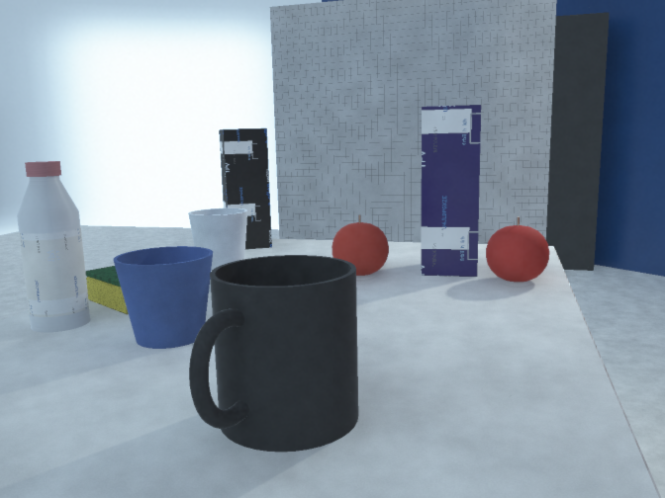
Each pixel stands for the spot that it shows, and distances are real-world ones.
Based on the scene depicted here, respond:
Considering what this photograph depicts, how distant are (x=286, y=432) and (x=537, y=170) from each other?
1.011 meters

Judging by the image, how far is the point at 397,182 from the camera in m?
1.289

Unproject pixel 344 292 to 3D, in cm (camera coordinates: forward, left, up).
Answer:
(34.1, -0.7, -2.5)

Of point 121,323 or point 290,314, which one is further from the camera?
point 121,323

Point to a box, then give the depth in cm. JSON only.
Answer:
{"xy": [247, 181], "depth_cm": 93.1}

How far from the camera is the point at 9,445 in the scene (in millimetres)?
353

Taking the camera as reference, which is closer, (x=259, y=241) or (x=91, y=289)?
(x=91, y=289)

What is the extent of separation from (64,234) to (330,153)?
827mm

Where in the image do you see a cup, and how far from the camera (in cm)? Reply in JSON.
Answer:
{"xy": [165, 293], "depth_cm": 49.3}

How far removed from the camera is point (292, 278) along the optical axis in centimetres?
40.7

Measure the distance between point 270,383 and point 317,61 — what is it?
42.09 inches

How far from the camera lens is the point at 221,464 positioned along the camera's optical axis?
0.327m

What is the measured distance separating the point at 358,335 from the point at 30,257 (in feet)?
1.017

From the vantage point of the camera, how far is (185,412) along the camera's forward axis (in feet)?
1.279

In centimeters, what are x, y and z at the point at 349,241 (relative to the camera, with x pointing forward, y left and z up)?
(72.4, -2.1, 0.9)

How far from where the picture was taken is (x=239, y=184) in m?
0.928

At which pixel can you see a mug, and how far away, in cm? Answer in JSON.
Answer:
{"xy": [280, 352], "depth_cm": 32.7}

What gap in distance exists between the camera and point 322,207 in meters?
1.346

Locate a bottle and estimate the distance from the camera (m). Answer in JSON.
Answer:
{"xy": [51, 252], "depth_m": 0.548}

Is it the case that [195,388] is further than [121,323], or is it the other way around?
[121,323]

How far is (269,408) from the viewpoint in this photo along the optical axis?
334mm
